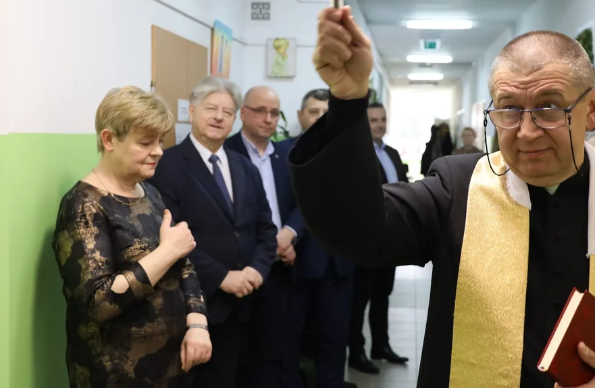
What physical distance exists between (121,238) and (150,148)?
307 millimetres

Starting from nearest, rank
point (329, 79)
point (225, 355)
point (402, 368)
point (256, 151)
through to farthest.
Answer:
point (329, 79) < point (225, 355) < point (256, 151) < point (402, 368)

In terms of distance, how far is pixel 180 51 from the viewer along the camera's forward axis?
3.81 metres

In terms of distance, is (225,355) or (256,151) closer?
(225,355)

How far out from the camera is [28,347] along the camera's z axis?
2252mm

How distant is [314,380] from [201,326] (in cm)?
214

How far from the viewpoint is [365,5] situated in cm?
847

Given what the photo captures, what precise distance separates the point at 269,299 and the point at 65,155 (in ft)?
4.16

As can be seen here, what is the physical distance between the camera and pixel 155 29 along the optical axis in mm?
3417

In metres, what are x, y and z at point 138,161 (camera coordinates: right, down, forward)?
(-0.50, -0.10, 2.19)

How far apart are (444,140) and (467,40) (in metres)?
3.01

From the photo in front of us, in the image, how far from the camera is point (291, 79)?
18.9 ft

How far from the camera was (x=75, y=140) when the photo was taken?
102 inches

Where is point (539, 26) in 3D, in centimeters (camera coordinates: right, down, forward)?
(273, -189, 789)

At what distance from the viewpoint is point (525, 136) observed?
1.24 meters

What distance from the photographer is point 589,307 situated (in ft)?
3.87

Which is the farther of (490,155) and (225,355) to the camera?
(225,355)

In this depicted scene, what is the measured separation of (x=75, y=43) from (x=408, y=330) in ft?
12.2

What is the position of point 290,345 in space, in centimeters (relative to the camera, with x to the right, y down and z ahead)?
(-4, 75, 351)

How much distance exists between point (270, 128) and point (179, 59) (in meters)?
0.66

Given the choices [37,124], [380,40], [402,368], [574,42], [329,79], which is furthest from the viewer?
[380,40]

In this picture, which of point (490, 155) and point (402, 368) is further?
point (402, 368)

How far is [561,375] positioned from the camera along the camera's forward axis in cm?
119
